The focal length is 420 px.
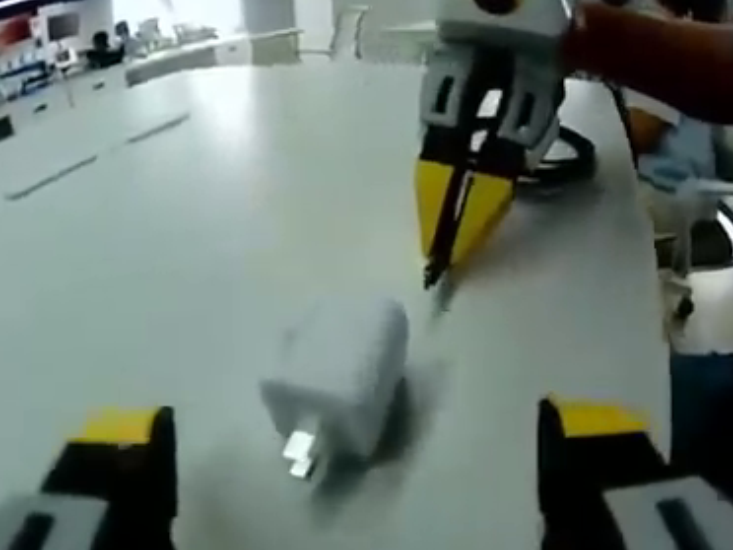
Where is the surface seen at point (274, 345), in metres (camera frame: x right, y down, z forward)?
(-0.040, 0.032, 0.182)

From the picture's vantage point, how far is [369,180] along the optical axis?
0.320 metres

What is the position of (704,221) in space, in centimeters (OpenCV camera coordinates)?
(85.3, -10.0, 80.2)

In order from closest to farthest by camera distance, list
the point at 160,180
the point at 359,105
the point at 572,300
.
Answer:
1. the point at 572,300
2. the point at 160,180
3. the point at 359,105

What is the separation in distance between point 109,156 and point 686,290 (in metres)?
1.628

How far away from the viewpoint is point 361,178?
0.325 metres

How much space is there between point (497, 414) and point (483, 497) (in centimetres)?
3.4

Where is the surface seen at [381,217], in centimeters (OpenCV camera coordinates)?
(1.0, -3.7, 27.0)

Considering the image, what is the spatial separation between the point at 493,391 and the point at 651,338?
0.084m

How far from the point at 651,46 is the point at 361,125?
12.46 inches

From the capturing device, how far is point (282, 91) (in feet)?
2.162

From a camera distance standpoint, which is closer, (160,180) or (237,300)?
(237,300)

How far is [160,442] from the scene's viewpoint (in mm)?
89

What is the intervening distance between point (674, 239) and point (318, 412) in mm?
975

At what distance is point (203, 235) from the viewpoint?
268mm

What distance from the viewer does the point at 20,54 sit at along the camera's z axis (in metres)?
4.053

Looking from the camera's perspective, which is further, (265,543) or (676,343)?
(676,343)

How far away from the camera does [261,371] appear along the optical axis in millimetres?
170

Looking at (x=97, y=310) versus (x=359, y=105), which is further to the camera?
(x=359, y=105)

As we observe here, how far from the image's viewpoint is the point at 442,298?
0.661 ft

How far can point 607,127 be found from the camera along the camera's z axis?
16.17 inches

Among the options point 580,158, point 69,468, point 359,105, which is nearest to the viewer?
point 69,468

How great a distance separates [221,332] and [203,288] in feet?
0.133
